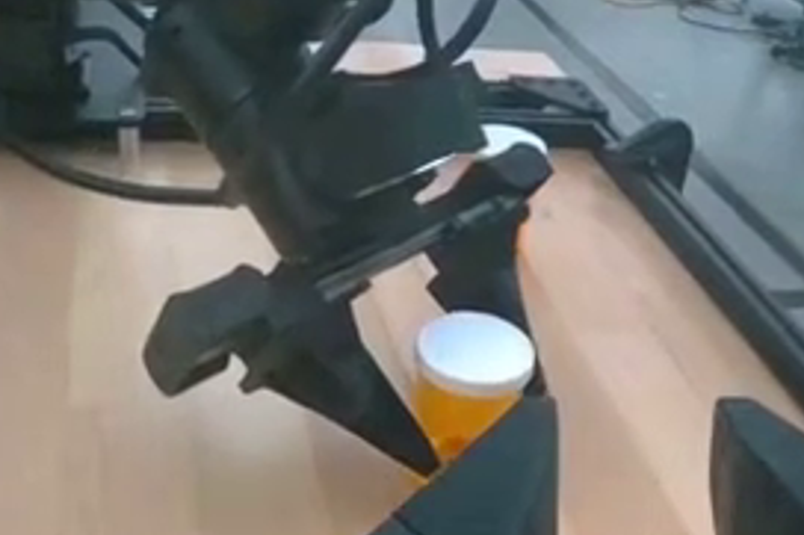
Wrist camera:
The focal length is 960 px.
Q1. Give me the width of the white cap at pixel <471, 347>, please.
A) 0.026 m B) 0.072 m C) 0.043 m
A1. C)

Q2. The white cap at pixel <471, 347> is how far from the camera?
A) 1.214 m B) 0.364 m C) 0.665 m
A2. B)

